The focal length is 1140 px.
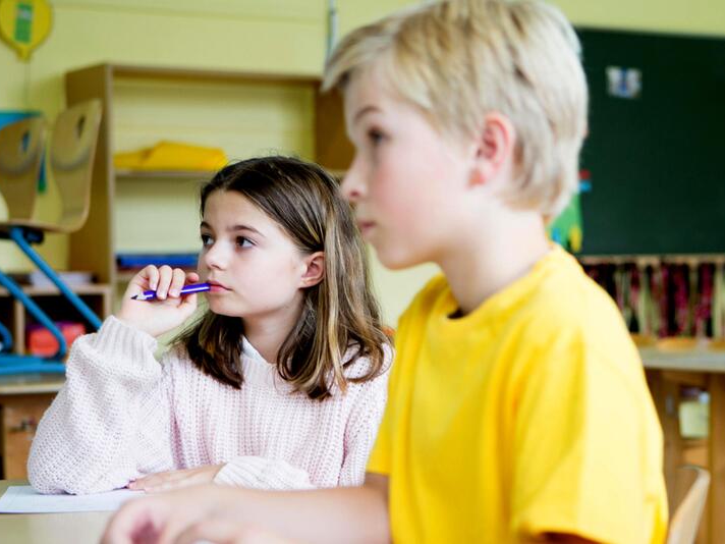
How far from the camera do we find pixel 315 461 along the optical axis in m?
1.67

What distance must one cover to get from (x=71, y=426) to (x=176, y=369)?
0.24m

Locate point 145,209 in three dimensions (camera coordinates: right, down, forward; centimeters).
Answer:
(-100, -29, 529)

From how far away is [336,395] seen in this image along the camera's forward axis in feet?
5.58

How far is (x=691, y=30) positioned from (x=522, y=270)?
5902 millimetres

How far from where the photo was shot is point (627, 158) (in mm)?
6105

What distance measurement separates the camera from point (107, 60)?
5232 mm

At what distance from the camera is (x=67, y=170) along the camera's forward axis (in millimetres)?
3512

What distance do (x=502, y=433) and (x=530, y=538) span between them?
79 mm

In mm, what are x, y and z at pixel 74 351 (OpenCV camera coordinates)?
(-388, 108, 1553)

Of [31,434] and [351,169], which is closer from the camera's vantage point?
[351,169]

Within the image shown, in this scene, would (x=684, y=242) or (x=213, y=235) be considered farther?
(x=684, y=242)

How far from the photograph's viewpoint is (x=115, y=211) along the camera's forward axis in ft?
17.1

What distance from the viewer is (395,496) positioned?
35.0 inches

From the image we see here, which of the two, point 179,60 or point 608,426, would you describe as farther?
point 179,60

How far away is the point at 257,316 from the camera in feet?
5.82

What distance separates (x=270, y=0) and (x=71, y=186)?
2.39 metres

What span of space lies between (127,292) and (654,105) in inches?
194

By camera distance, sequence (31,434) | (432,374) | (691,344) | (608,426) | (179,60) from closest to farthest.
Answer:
(608,426), (432,374), (31,434), (691,344), (179,60)

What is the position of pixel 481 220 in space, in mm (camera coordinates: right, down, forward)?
(84, -37, 812)

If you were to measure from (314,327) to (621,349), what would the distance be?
1066 mm

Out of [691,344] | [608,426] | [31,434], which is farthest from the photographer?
[691,344]

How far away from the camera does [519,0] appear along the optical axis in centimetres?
82
